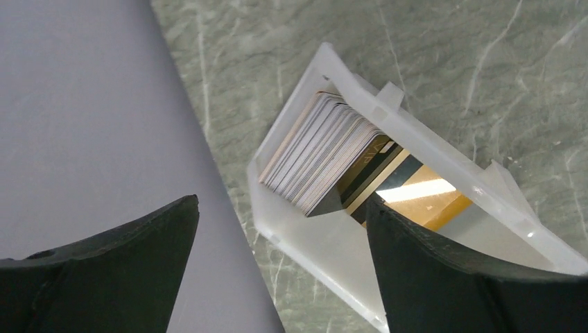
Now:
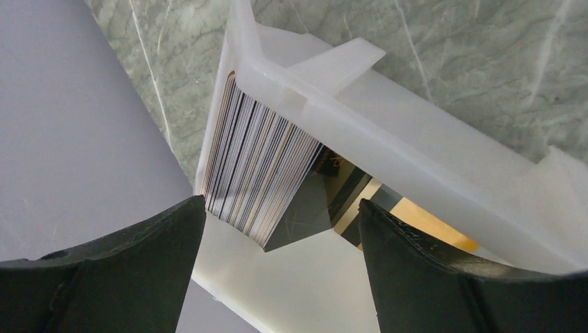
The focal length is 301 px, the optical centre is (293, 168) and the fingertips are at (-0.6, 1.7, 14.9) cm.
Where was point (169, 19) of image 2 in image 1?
[230, 41]
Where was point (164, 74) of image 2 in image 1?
[216, 80]
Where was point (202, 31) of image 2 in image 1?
[255, 52]
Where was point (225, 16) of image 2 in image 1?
[275, 45]
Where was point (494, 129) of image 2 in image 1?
[445, 129]
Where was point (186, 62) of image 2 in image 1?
[236, 73]
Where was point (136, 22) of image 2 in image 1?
[201, 40]
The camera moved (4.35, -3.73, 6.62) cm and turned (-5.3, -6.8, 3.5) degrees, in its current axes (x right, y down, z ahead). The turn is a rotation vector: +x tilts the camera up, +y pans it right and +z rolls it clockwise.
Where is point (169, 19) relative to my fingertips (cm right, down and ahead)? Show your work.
Same point in image 1: (230, 41)
Lens distortion: small
Without the rotation = (230, 41) rotated by (5.3, 6.8, -3.5) degrees = (256, 13)
Disparity in x = 256 − 169 = 87 px
Pixels from centre = 256 − 293 = -37 px
Depth = (focal length × move right − pixels from centre × move ahead) / disparity = (301 × 4.35 − (-37) × 6.62) / 87 = (1309.35 − (-244.94)) / 87 = 1554.29 / 87 = 17.9 cm
Right of the camera ≈ -7.5 cm
Down from the camera ≈ -9.0 cm
From the fingertips = (right, down, depth) − fingertips = (-7.5, -9.0, 17.9) − (-0.6, 1.7, 14.9) = (-6.9, -10.7, 3.0) cm
Would closing now pinch that exact spot? no
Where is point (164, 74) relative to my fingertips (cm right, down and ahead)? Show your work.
Same point in image 1: (216, 80)
Lens distortion: small
Without the rotation = (216, 80) rotated by (5.3, 6.8, -3.5) degrees = (245, 55)
Disparity in x = 245 − 164 = 81 px
Pixels from centre = 245 − 293 = -48 px
Depth = (focal length × move right − pixels from centre × move ahead) / disparity = (301 × 4.35 − (-48) × 6.62) / 81 = (1309.35 − (-317.76)) / 81 = 1627.11 / 81 = 20.1 cm
Right of the camera = (x − centre x) × depth / focal length = (164 − 293) × 20.1 / 301 = -8.6 cm
Down from the camera = (y − centre y) × depth / focal length = (74 − 168) × 20.1 / 301 = -6.3 cm
From the fingertips = (right, down, depth) − fingertips = (-8.6, -6.3, 20.1) − (-0.6, 1.7, 14.9) = (-8.0, -8.0, 5.2) cm
Would closing now pinch that exact spot? no
